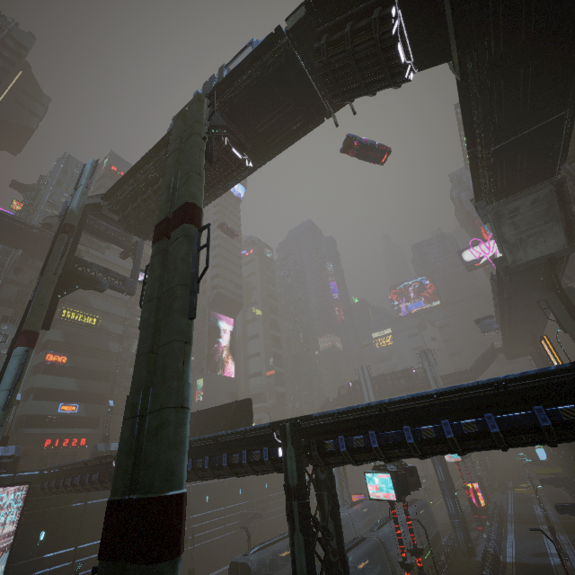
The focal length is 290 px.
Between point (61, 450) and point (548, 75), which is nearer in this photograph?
point (548, 75)

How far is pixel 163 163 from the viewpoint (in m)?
20.1

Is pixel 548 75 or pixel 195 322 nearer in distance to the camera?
pixel 548 75

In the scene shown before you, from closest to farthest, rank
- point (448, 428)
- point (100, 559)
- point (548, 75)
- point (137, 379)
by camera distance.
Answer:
point (100, 559), point (137, 379), point (448, 428), point (548, 75)

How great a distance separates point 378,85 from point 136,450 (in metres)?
18.3

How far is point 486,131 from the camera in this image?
17297mm

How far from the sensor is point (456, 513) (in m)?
31.0

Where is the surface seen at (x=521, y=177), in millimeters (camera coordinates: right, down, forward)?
(16892, -7943, 20750)

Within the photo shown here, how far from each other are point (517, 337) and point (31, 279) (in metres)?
72.5

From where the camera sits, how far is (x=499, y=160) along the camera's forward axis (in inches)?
757

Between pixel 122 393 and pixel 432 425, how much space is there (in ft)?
164

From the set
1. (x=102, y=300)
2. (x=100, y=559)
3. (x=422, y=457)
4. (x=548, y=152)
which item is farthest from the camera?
(x=102, y=300)

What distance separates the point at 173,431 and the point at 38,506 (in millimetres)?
29431

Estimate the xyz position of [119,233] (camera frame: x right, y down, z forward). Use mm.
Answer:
(-17676, -5734, 30328)

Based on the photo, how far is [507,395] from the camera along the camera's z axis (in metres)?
9.16

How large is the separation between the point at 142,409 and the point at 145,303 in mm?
3492

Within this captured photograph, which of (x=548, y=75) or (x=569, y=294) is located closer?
(x=548, y=75)

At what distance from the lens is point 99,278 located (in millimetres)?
23984

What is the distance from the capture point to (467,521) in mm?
39062

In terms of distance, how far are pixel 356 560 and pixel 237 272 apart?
62015mm

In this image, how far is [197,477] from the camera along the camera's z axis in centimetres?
1573

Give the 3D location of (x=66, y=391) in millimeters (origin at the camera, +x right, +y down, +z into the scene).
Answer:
(-28482, 13400, 37125)

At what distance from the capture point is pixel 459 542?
98.6 feet
